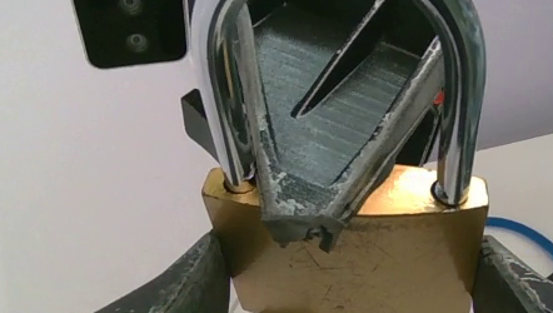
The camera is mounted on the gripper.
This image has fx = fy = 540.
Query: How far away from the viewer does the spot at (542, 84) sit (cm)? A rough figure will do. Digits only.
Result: 79
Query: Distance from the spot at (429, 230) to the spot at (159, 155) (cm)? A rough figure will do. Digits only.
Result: 83
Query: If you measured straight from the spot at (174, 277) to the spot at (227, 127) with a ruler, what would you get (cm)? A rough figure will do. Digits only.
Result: 3
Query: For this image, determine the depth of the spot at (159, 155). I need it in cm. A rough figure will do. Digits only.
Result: 92
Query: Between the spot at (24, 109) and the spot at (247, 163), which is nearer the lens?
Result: spot at (247, 163)
